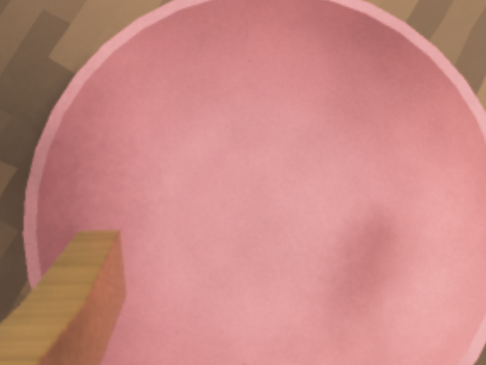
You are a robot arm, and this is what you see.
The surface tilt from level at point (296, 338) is 30 degrees.
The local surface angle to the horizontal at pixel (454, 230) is 53 degrees.
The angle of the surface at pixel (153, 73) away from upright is 35 degrees.
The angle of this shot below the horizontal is 83 degrees.
